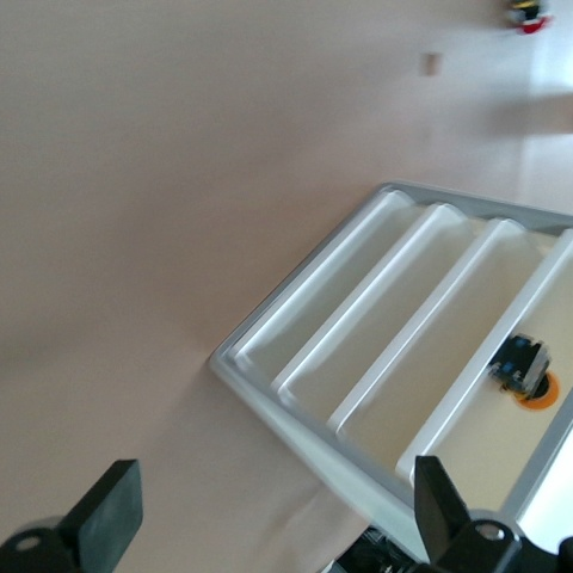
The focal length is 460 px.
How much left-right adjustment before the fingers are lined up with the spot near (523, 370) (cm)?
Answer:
17 cm right
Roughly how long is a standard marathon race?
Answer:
A marathon is about 42.2 kilometres long.
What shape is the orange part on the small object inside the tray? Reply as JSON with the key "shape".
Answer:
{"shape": "round"}
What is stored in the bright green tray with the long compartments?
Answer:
The tray is white and grey, not green; it holds a small black item with an orange part.
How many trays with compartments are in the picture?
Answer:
Just one tray.
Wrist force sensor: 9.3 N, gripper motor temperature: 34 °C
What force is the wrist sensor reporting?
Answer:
The wrist sensor is reporting a force of 9.3 N.
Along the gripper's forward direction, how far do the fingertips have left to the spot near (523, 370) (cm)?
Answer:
About 17 cm
